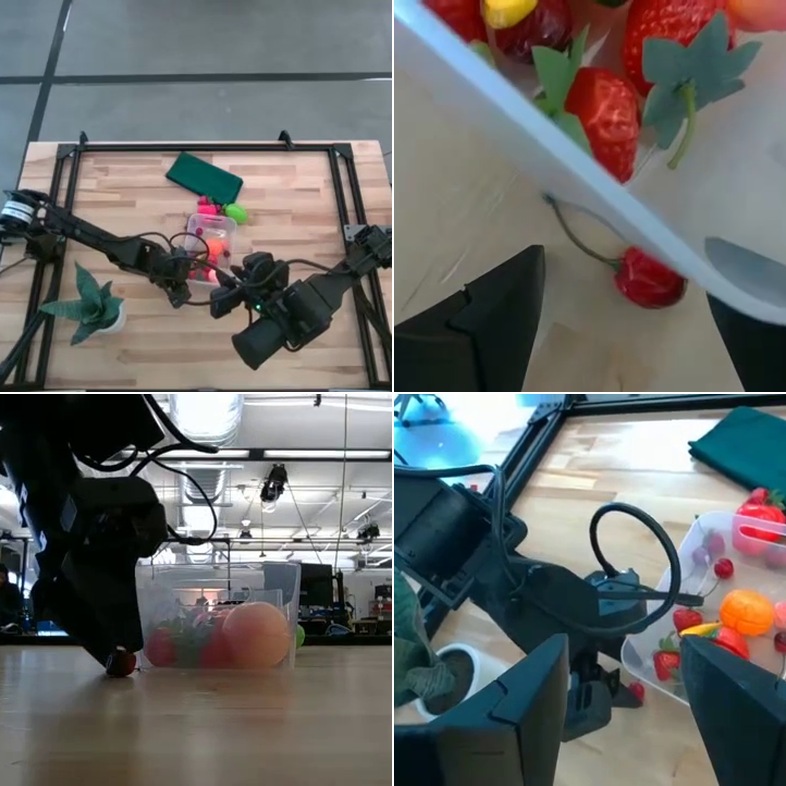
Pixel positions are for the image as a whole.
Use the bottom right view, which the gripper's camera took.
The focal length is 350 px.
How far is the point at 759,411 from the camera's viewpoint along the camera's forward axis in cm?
50.8

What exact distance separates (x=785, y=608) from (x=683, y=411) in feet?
1.308

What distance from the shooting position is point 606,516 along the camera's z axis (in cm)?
55.0

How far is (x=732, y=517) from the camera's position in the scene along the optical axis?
373 mm

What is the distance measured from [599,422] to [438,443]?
95.76 inches

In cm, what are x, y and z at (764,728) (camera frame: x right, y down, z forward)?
(3.2, 2.6, 6.4)

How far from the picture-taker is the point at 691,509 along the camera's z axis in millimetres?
489

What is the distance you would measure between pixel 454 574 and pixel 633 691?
0.746 feet

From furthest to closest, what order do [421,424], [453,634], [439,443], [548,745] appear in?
[421,424] > [439,443] > [453,634] > [548,745]

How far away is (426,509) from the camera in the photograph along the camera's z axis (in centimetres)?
25.5

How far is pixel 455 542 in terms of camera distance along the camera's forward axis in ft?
0.851

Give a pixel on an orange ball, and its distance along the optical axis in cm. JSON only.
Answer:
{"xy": [748, 610], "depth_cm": 34.4}

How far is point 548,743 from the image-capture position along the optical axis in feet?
0.255

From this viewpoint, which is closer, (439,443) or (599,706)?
(599,706)

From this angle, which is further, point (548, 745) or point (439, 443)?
point (439, 443)

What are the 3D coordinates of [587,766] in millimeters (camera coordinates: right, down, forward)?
(-3, 192, 384)

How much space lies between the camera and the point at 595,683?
289 millimetres

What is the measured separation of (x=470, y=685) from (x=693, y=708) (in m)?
0.374
